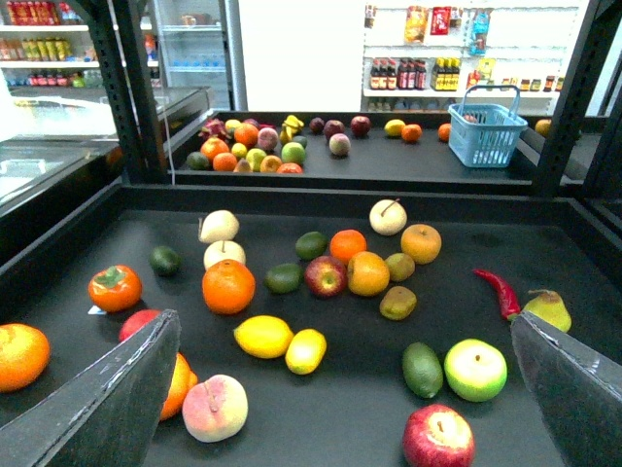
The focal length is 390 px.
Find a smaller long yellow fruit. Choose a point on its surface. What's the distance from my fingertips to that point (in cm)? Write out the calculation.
Where the fingertips would meet: pixel (341, 325), depth ≈ 10.0 cm
Smaller long yellow fruit: pixel (306, 351), depth ≈ 59.1 cm
Forward = object depth − fingertip depth = 59.1 − 10.0 = 49.1 cm
Right of the fingertips ≈ -1.5 cm
Down from the fingertips ≈ 15.1 cm
Total distance = √(forward² + right² + down²) = √(49.1² + (-1.5)² + 15.1²) = 51.4 cm
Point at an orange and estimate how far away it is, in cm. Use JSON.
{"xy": [228, 286], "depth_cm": 68.8}
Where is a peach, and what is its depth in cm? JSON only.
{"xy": [215, 407], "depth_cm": 49.3}
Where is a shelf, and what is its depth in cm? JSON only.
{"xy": [360, 394], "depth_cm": 57.5}
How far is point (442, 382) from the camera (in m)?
0.573
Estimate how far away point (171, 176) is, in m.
1.146
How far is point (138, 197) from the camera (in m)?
1.084
